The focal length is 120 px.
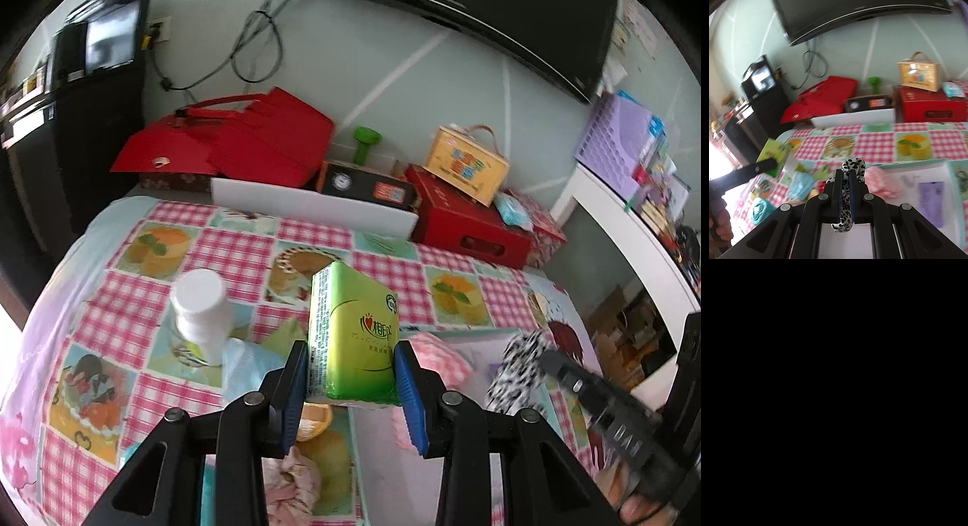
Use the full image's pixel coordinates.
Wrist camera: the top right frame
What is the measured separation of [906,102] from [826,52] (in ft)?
1.862

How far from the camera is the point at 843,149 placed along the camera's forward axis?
398 mm

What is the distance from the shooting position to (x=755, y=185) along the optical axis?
0.383m

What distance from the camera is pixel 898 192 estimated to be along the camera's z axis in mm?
196

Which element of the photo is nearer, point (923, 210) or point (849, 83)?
point (923, 210)

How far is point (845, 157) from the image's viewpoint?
36.5 centimetres

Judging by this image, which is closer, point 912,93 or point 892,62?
point 912,93

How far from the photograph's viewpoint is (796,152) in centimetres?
48.1

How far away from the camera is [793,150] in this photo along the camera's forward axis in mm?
494

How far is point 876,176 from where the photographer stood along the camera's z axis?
0.732 feet

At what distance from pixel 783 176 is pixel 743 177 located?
0.332m

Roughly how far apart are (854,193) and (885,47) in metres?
0.719

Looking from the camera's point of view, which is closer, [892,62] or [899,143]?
[899,143]

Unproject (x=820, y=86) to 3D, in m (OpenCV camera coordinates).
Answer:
(-0.105, -0.244, 0.660)

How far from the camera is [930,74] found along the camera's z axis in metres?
0.381

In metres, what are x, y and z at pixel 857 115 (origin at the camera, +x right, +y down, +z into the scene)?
(0.079, -0.057, 0.506)

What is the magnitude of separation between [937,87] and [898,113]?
0.782ft
